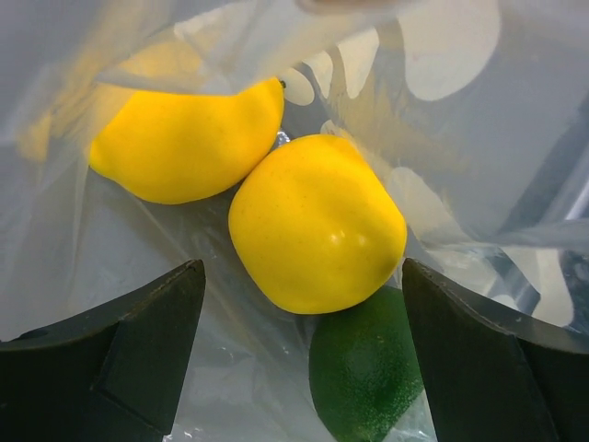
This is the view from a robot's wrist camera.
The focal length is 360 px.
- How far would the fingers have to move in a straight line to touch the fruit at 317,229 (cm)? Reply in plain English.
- The fruit at 317,229 is located 2.0 cm from the end effector's fingertips.
